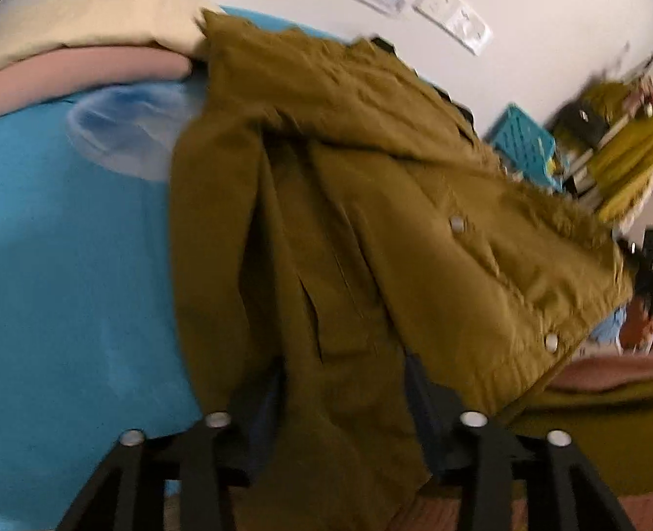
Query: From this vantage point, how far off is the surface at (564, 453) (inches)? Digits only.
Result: 1.9
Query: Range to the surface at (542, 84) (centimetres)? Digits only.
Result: 67.8
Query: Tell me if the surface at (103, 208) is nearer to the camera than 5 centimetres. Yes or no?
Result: no
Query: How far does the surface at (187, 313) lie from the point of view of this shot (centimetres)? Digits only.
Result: 10.9
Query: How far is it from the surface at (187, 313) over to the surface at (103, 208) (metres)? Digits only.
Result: 0.081
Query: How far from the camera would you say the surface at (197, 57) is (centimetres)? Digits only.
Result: 21.4
